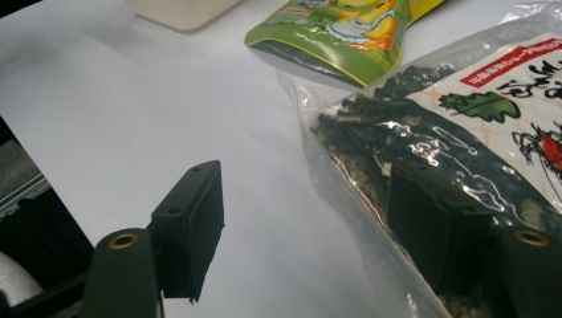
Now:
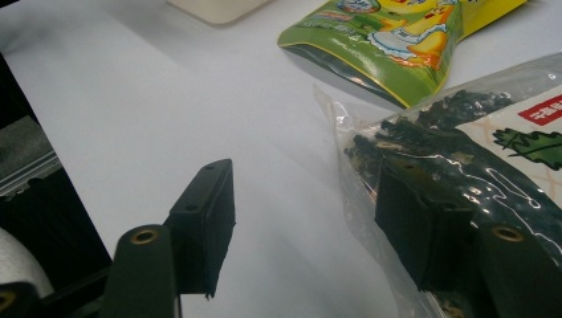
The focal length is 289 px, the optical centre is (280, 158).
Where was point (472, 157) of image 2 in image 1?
[419, 119]
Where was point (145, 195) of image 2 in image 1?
[127, 192]
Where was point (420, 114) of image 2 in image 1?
[376, 90]
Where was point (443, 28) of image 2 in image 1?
[392, 14]
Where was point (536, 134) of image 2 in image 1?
[474, 95]
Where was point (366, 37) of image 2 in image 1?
[324, 28]
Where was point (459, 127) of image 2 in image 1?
[409, 97]
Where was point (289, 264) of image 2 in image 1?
[268, 236]
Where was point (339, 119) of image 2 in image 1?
[304, 102]
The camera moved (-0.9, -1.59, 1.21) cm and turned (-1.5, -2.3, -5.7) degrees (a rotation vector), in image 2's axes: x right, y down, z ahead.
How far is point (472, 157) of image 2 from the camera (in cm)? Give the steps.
In image 1: (419, 119)
Lens distortion: small
With the camera's turn undone = (419, 119) rotated by (1.5, 2.3, 5.7) degrees = (438, 125)
Disparity in x = 438 - 472 = -34 px
Pixels from centre = 438 - 280 = 158 px
Depth = (focal length · move right - pixels from centre · move ahead) / disparity = (289 · (-0.9) - 158 · 1.21) / (-34) = (-260.1 - 191.18) / (-34) = -451.28 / (-34) = 13.3 cm
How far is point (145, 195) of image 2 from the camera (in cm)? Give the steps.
In image 1: (127, 192)
Lens distortion: small
With the camera's turn undone = (127, 192) rotated by (1.5, 2.3, 5.7) degrees = (140, 169)
Disparity in y = 169 - 195 = -26 px
Pixels from centre = 169 - 158 = 11 px
Depth = (focal length · move down - pixels from centre · move ahead) / disparity = (289 · (-1.59) - 11 · 1.21) / (-26) = (-459.51 - 13.31) / (-26) = -472.82 / (-26) = 18.2 cm
